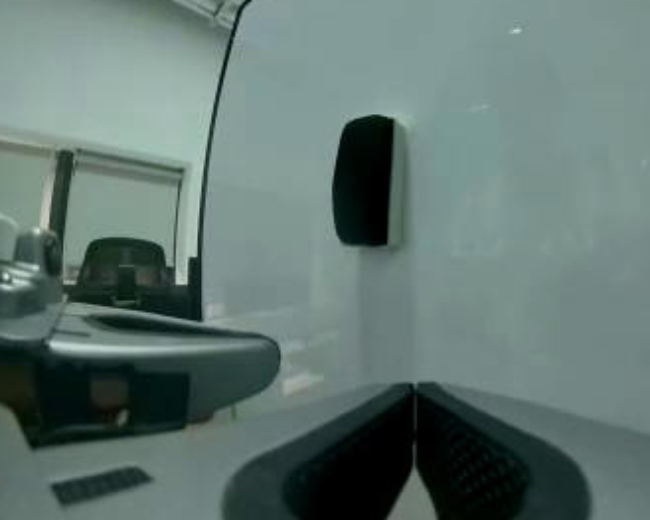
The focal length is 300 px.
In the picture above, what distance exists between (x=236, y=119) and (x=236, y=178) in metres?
0.11

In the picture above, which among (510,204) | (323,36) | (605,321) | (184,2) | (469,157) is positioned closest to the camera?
(605,321)

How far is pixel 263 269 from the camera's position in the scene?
0.40 meters

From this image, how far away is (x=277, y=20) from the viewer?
0.42m

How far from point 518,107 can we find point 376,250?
16.5 centimetres

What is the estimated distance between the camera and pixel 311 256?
32.7 centimetres

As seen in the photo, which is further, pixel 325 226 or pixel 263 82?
pixel 263 82

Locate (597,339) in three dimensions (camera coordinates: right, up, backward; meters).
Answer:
(0.164, -0.054, -0.133)

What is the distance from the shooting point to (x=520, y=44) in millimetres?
161

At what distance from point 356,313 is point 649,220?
244 mm

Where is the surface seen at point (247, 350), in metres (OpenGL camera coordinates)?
(-0.034, -0.039, -0.130)

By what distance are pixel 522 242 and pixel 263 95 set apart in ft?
1.35

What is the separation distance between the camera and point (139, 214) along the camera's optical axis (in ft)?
6.33

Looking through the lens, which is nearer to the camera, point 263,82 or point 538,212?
point 538,212

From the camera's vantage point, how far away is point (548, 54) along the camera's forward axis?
14.7 centimetres

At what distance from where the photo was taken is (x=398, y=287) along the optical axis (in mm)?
245

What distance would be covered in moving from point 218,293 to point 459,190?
16.46 inches

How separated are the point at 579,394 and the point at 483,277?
0.10m

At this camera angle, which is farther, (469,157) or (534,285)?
(469,157)

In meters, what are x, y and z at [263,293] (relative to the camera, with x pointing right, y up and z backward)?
(-0.079, -0.043, -0.396)

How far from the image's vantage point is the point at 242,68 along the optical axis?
494 mm

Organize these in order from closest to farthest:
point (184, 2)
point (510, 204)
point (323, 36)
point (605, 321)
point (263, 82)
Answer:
1. point (605, 321)
2. point (510, 204)
3. point (323, 36)
4. point (263, 82)
5. point (184, 2)

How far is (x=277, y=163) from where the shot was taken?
380 mm
